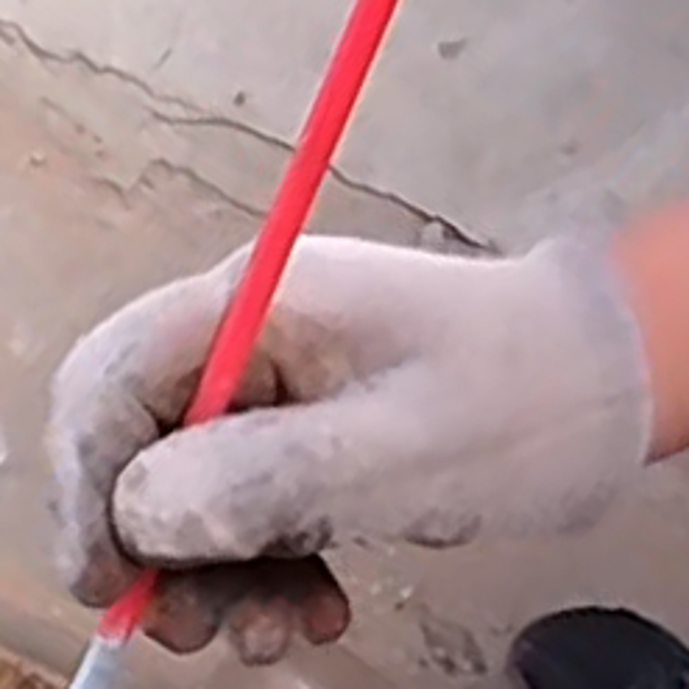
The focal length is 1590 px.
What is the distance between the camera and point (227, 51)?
1.350 m

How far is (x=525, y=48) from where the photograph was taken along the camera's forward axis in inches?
52.91

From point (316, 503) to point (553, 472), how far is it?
0.160 feet

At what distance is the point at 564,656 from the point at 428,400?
994mm

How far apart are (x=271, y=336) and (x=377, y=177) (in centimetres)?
107.1

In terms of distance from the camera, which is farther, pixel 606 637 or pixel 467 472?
pixel 606 637

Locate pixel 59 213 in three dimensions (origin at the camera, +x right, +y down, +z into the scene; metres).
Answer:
(-0.241, -0.111, 1.332)

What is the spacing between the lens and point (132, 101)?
4.395 ft

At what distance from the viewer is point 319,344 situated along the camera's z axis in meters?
0.311

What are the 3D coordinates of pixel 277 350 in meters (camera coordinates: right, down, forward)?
(-0.013, 0.001, 0.310)

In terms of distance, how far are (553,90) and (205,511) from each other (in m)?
1.103

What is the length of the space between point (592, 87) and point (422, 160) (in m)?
0.154

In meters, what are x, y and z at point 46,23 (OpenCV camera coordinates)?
(-0.260, -0.279, 1.355)

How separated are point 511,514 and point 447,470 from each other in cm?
1.7

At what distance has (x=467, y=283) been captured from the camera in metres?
0.330

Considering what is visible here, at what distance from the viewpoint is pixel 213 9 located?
4.447ft

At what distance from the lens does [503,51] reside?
4.413 feet

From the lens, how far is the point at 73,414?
0.305 m

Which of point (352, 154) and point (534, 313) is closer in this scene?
point (534, 313)

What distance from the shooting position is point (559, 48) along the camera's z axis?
4.418ft
